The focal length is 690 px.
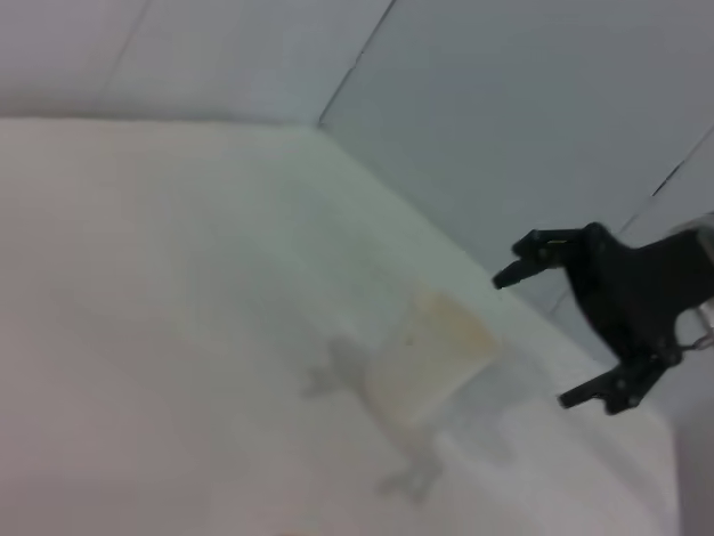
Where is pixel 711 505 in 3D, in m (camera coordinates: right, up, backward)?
(0.418, -0.281, -0.831)

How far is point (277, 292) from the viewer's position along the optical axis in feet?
1.763

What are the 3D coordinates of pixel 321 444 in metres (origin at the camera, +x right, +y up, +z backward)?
(-0.022, -0.108, -0.426)

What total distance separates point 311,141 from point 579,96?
12.83 inches

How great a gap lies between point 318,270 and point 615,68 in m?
0.415

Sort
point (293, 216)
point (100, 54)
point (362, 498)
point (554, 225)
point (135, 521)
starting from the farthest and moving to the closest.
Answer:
1. point (554, 225)
2. point (293, 216)
3. point (100, 54)
4. point (362, 498)
5. point (135, 521)

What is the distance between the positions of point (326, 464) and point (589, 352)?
0.567 meters

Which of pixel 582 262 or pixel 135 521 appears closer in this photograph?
pixel 135 521

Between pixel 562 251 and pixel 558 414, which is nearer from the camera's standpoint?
pixel 562 251

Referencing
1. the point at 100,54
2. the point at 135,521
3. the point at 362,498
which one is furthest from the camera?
the point at 100,54

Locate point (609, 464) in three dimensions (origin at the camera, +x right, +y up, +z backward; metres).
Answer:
(0.238, -0.186, -0.664)

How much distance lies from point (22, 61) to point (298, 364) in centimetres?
28.5

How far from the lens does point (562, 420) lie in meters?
0.679

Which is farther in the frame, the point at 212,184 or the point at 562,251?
the point at 212,184

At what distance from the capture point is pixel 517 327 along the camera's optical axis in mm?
809

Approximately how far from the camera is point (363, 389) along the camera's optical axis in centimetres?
50.2

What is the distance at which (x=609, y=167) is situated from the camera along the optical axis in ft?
2.597

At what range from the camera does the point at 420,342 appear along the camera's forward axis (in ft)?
1.506

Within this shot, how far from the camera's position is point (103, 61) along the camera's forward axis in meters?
0.545

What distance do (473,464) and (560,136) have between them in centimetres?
43.6

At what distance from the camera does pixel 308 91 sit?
0.828m

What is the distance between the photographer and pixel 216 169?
0.648 metres

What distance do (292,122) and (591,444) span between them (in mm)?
498
